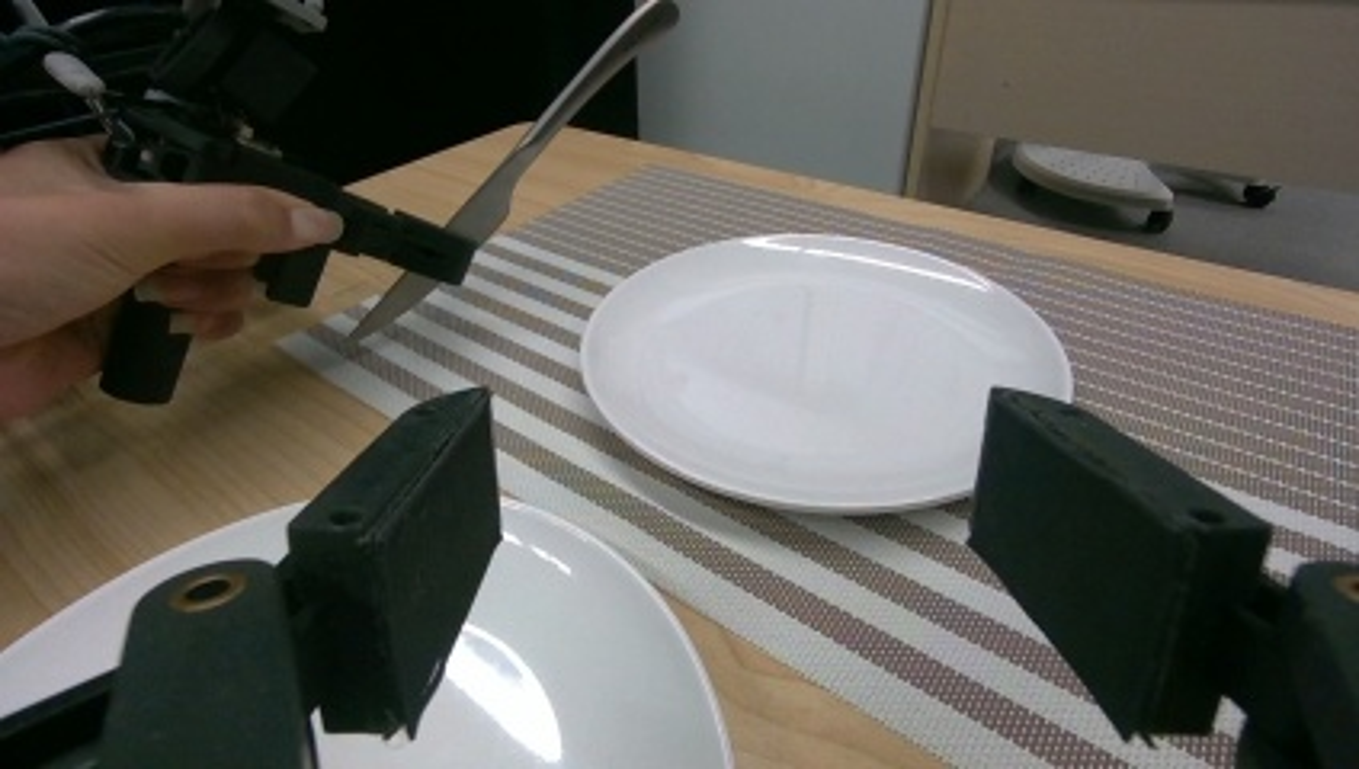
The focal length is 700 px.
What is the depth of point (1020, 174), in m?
1.969
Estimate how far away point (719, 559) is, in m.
0.230
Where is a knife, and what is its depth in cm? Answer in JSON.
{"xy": [482, 213], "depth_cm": 33.0}
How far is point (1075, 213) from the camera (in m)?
1.765
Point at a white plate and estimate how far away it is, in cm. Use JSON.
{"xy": [796, 357], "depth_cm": 31.4}
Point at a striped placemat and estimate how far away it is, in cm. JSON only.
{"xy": [867, 597], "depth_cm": 21.5}
